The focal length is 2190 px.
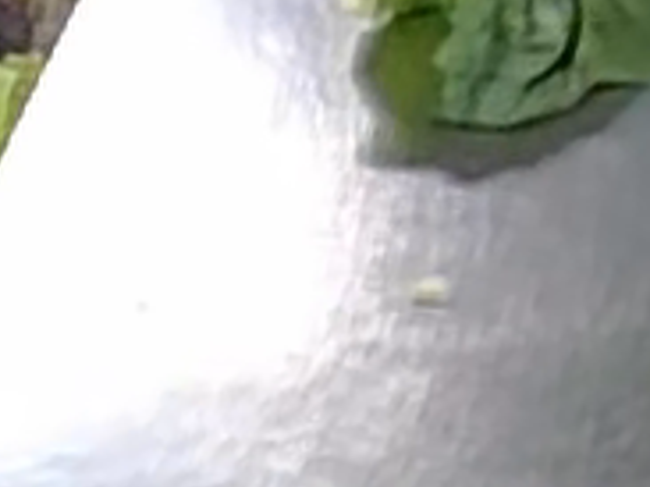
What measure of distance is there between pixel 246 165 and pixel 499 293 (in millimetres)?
78

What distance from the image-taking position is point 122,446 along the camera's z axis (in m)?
0.538

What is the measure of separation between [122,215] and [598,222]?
127mm

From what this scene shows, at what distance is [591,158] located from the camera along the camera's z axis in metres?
0.601

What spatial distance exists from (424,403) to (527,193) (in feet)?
0.250

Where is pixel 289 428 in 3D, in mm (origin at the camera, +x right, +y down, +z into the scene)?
(-9, 45, 540)

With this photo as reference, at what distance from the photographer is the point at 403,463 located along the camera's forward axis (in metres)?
0.536

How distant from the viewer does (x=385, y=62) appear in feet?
2.033

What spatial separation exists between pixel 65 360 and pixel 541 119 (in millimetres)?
149

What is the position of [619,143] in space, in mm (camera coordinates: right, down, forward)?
(82, -28, 605)

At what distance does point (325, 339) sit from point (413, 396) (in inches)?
1.09

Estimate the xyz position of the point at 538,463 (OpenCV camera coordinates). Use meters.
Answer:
(0.053, 0.054, 0.542)

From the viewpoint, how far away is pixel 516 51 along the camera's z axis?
0.596 m

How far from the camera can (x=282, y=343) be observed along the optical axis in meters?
0.555

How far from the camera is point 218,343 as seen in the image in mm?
555

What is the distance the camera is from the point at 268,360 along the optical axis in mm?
553

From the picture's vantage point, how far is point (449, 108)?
1.944 ft
